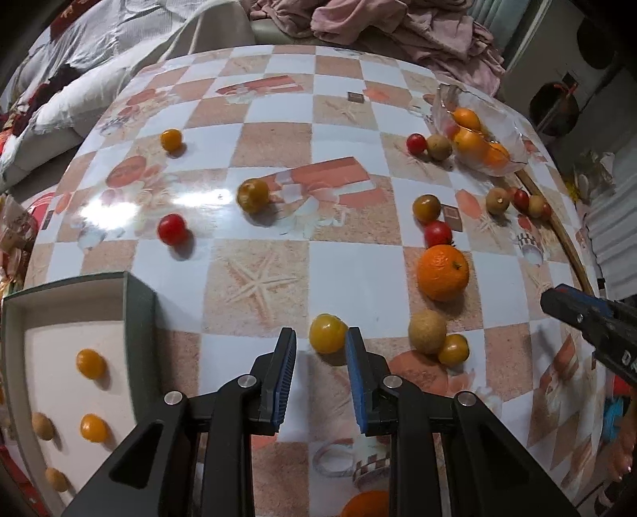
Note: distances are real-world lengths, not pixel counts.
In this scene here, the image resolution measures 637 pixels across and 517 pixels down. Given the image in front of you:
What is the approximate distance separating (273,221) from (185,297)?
0.254ft

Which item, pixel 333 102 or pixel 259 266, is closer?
pixel 259 266

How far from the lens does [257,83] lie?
224mm

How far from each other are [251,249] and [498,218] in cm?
22.6

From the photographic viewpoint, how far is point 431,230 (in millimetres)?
157

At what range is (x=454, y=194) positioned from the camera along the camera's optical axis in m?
0.192

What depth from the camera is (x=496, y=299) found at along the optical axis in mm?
162

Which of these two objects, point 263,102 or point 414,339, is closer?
point 414,339

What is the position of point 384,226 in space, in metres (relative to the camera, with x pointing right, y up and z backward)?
(0.046, 0.032, -0.170)

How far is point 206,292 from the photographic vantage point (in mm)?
141

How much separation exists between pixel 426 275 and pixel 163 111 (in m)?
0.320

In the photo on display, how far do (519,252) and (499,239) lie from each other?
30mm

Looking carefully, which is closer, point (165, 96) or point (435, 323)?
point (435, 323)

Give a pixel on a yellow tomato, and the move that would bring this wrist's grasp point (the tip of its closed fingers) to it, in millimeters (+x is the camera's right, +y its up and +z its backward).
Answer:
(327,333), offset (3, 3, 9)

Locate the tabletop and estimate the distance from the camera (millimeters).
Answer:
(358, 278), 155 millimeters

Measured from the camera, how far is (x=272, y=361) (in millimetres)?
87

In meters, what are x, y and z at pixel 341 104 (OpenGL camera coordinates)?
(0.022, 0.180, -0.219)

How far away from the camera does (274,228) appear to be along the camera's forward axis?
16.1 centimetres

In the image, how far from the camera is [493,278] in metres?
0.168
